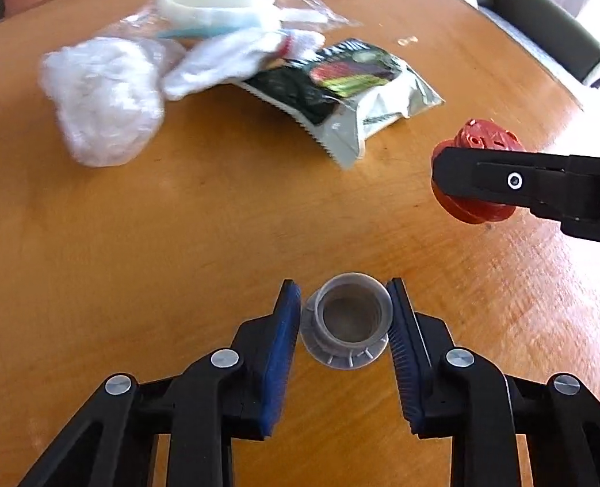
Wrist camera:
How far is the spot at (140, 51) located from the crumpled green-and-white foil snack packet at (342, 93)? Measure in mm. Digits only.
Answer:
113
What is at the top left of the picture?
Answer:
It is a crumpled piece of clear plastic.
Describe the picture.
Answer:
A black gripper is around a small grey hollow plastic piece over a wooden table, with crumpled plastic, a foil packet and a red object further back.
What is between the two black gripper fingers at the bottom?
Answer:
a small round grey, hollow plastic piece
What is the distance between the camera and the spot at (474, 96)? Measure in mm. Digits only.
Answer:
245
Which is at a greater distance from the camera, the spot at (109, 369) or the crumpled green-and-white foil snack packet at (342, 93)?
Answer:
crumpled green-and-white foil snack packet at (342, 93)
